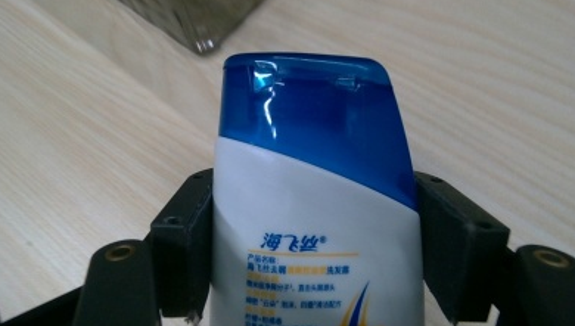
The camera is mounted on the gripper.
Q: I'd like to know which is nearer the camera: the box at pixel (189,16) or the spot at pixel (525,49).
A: The box at pixel (189,16).
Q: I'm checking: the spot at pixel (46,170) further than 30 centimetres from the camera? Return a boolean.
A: False
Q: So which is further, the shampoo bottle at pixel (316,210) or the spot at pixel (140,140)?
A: The spot at pixel (140,140).
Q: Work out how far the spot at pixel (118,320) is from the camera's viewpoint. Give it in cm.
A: Around 4.8 centimetres.
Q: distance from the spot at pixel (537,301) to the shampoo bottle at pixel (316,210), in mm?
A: Around 42 millimetres.
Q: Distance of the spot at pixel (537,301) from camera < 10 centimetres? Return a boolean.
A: True
